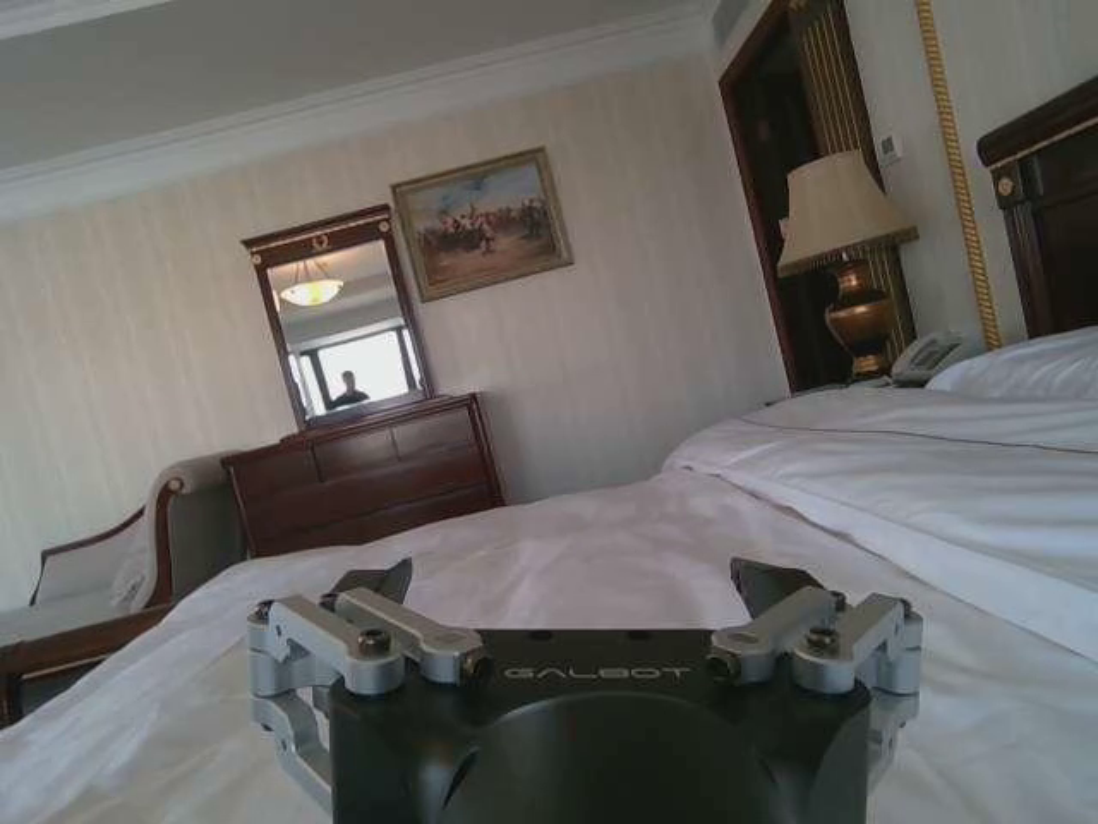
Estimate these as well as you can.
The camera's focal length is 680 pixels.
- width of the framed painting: 2.5 ft
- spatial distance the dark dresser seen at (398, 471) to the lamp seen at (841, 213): 6.5 ft
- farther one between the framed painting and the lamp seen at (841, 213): the framed painting
